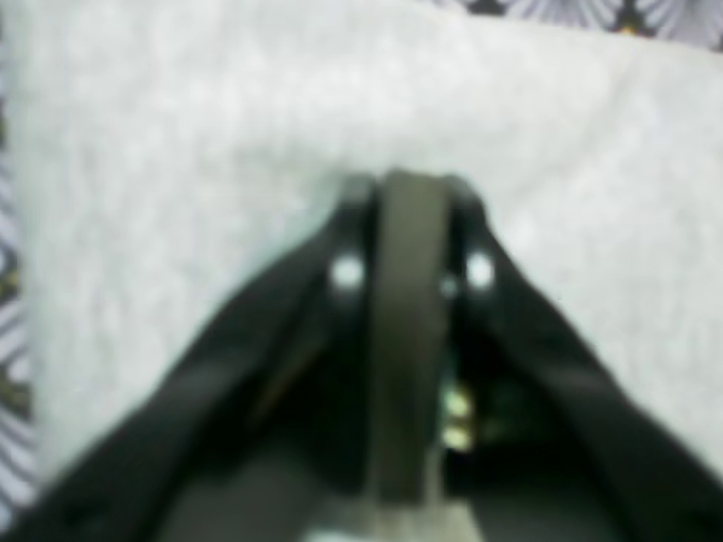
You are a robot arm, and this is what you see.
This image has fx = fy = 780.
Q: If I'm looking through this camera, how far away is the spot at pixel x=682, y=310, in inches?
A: roughly 5.1in
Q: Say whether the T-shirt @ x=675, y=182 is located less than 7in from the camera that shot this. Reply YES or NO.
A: YES
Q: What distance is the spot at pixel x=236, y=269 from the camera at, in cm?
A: roughly 10.4cm
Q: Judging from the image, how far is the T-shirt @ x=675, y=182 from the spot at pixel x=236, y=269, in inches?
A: roughly 3.0in
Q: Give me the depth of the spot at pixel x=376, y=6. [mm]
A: roughly 114mm
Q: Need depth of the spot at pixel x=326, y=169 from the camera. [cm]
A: roughly 10.8cm
